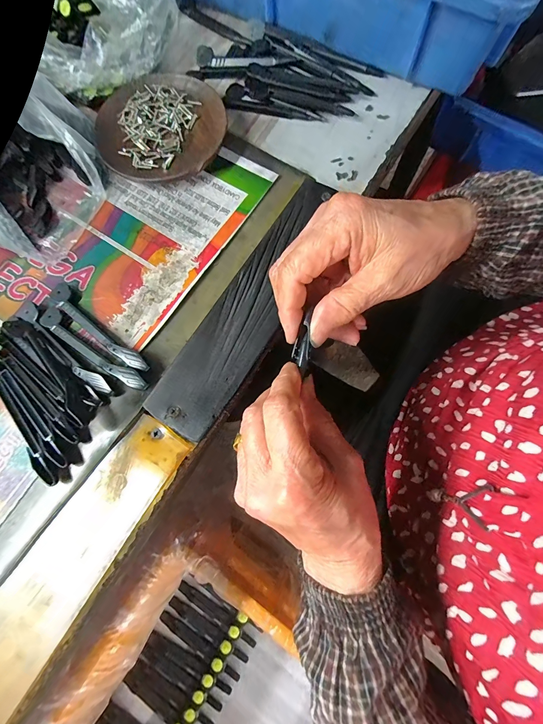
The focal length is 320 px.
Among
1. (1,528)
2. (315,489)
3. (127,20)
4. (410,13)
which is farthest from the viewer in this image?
(127,20)

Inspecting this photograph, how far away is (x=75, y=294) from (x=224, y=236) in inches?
5.05

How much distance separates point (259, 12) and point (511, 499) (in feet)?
1.571

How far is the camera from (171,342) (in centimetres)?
24.4

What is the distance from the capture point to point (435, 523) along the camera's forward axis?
0.822 ft

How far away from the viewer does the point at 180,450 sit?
8.73 inches

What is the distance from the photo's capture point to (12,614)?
0.199 m

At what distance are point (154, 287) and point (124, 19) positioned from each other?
252 millimetres

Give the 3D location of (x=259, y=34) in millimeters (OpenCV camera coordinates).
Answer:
(-12, -332, 323)

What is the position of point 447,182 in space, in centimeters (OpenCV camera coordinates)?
(33.0, -33.6, 59.8)

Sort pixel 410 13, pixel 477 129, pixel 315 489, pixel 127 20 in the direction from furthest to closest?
pixel 477 129, pixel 127 20, pixel 410 13, pixel 315 489

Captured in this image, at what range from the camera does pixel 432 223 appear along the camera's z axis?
0.173 metres

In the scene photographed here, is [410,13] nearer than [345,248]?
No

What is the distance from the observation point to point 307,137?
0.963 feet

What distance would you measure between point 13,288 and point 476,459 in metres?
0.386

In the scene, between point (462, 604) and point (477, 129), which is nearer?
point (462, 604)

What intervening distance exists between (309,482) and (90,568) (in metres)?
0.157

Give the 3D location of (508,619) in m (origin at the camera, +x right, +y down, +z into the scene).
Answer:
(0.128, 0.139, 0.172)

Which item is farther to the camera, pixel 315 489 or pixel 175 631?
pixel 175 631

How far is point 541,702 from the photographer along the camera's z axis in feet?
0.505

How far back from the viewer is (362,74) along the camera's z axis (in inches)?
12.09

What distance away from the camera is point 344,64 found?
1.007 feet

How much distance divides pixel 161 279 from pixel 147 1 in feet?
0.844
